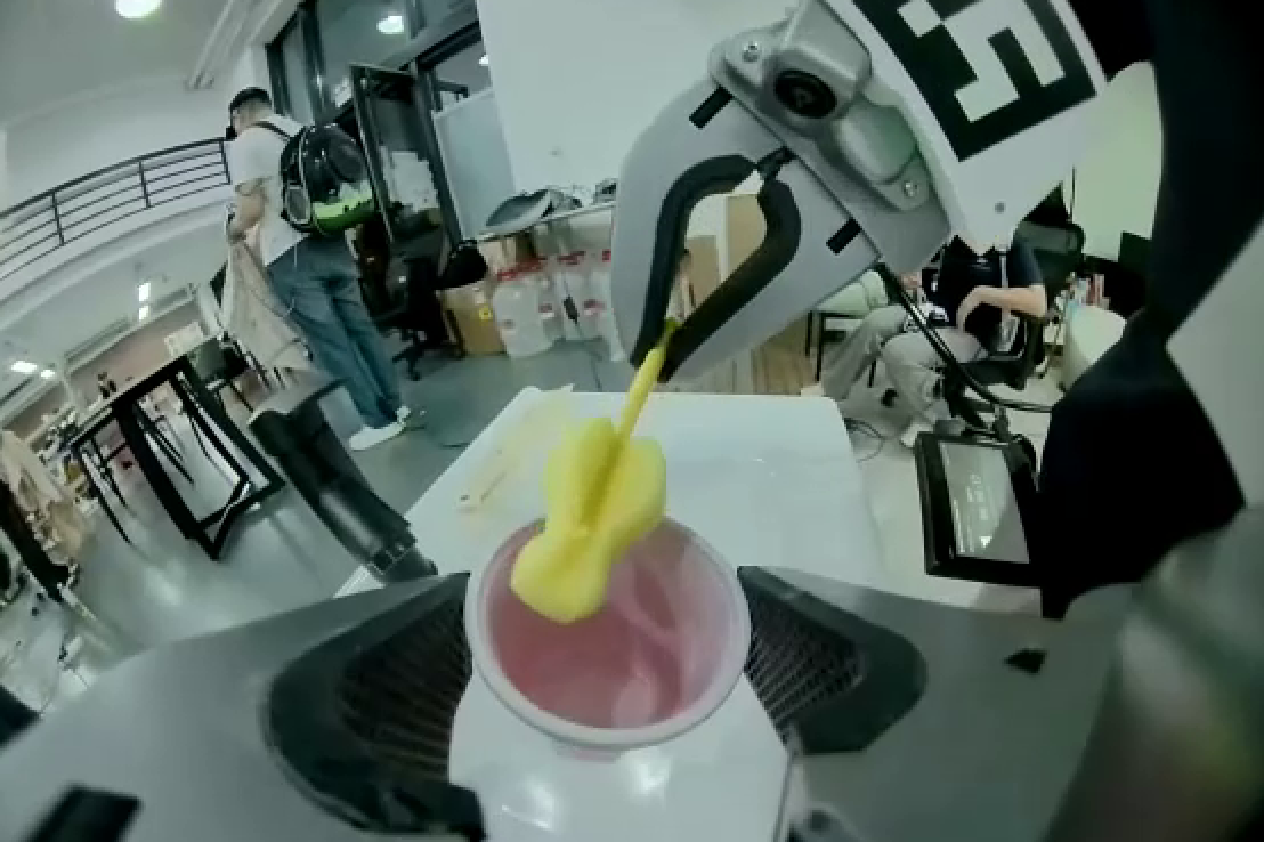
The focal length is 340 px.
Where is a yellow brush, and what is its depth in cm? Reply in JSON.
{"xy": [603, 480], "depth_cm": 8.5}
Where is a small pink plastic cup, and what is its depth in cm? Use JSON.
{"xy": [669, 642], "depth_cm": 8.5}
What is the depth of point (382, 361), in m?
1.526
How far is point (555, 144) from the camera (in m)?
2.001
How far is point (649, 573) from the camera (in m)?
0.095
